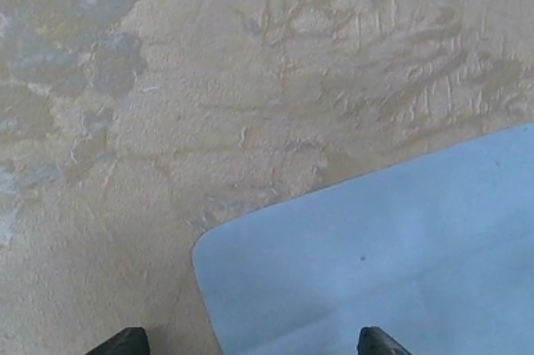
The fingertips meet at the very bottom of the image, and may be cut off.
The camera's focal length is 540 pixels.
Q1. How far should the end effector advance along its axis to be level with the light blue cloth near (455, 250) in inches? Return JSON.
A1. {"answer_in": 1.6}

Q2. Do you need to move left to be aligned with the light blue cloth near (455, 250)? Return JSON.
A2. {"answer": false}

